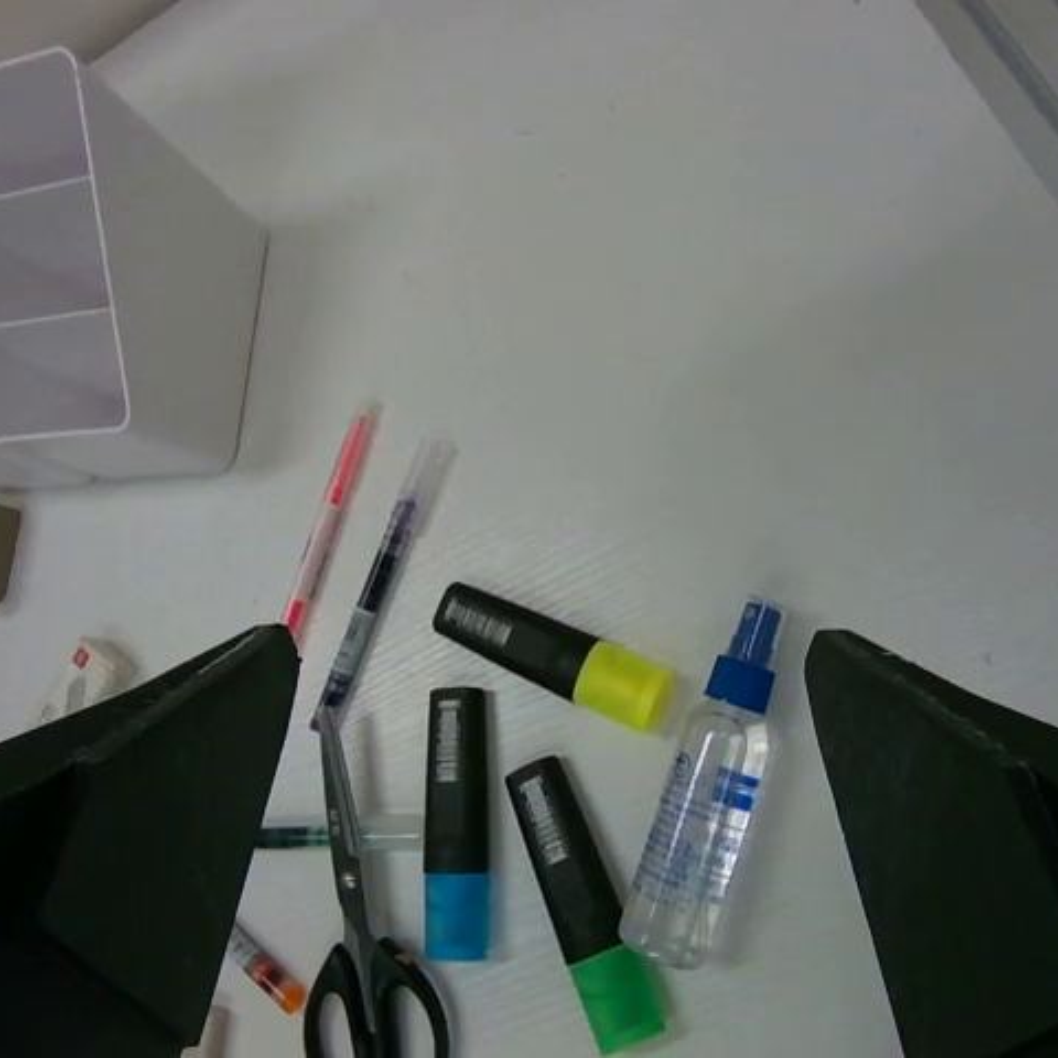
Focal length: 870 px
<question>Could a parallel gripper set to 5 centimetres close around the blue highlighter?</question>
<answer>Yes.</answer>
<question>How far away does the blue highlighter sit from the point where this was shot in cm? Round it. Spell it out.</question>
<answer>Thirty-five centimetres.</answer>
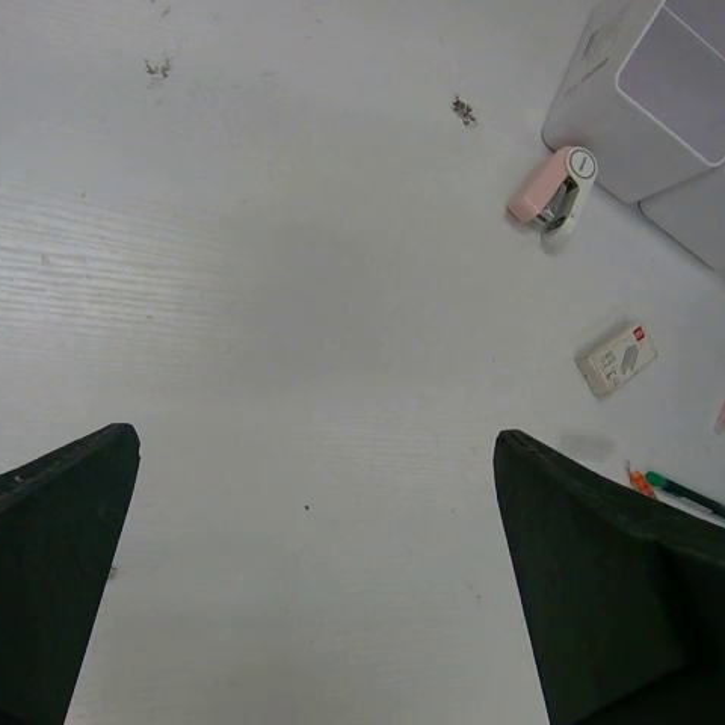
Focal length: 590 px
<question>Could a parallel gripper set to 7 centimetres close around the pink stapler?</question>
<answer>Yes.</answer>
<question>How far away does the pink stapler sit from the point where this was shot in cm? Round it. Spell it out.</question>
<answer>Thirty-nine centimetres.</answer>
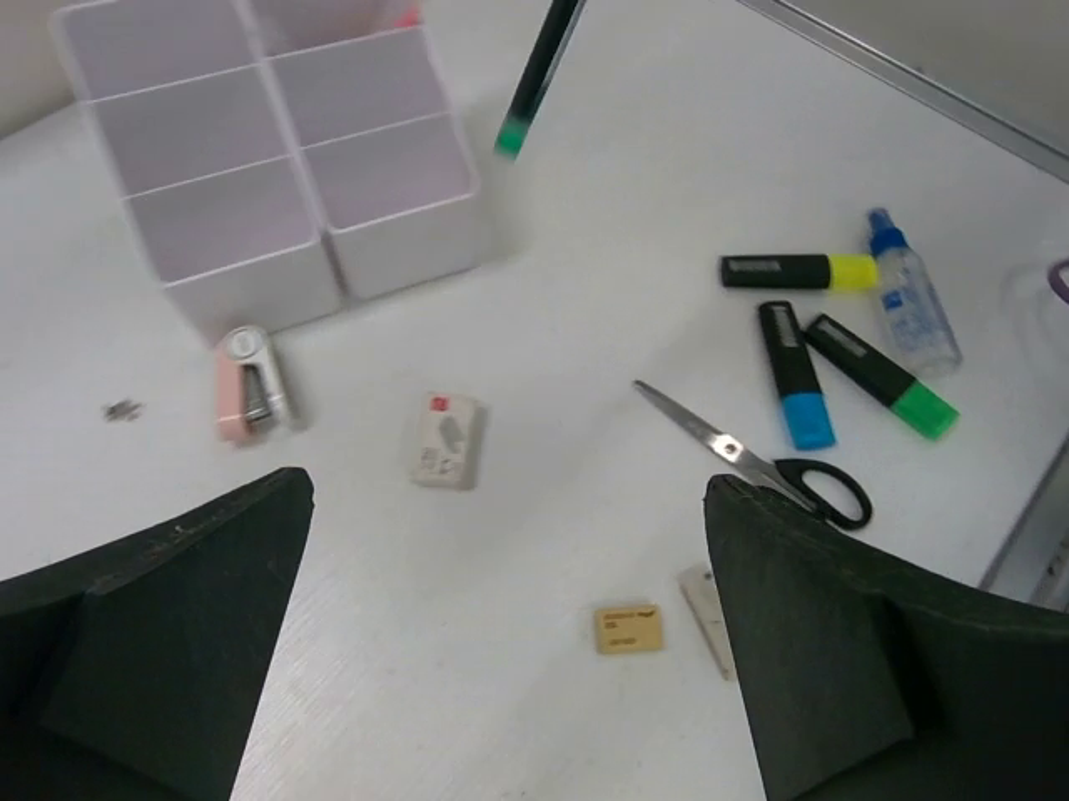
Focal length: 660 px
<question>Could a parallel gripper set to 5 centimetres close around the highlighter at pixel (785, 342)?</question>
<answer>Yes.</answer>
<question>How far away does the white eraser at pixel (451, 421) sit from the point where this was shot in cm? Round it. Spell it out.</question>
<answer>Thirty-eight centimetres.</answer>
